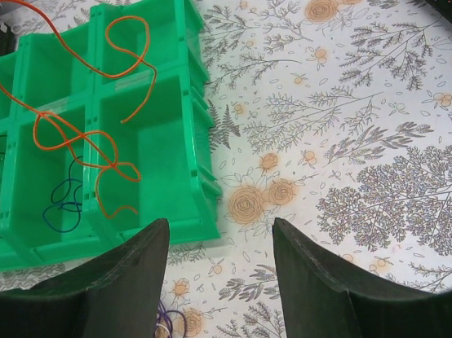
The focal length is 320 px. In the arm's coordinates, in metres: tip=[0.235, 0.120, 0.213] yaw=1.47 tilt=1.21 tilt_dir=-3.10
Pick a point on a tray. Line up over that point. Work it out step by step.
Tray: pixel (166, 150)
Going straight down, the gripper lands at: (287, 260)
Offset right in the image ≈ -0.144 m
Offset up in the image ≈ 0.140 m
Image right, in the arm's axes = (cos(yaw), sin(yaw)) = (cos(1.47), sin(1.47)) = (0.101, 0.995)
Image up, in the arm's axes = (-sin(yaw), cos(yaw)) = (-0.995, 0.101)
Move = offset right · image right + offset up · image up = -0.144 · (0.101, 0.995) + 0.140 · (-0.995, 0.101) = (-0.154, -0.129) m
Target = tip + move = (0.235, 0.120) + (-0.154, -0.129) = (0.081, -0.009) m
Distance to move = √((-0.154)² + (-0.129)²) = 0.201 m
Already lined up (within 0.02 m)? 0.201 ≥ 0.02, so no
